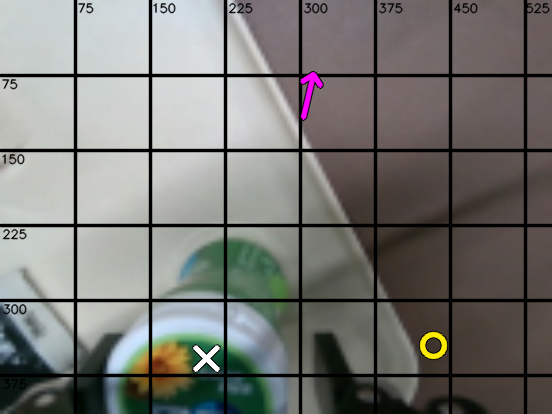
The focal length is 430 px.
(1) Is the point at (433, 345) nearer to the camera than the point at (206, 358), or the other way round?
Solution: The point at (206, 358), by the look of it.
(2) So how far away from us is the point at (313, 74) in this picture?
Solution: Maybe 0.183 meters.
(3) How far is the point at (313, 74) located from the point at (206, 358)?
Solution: Approximately 0.123 meters.
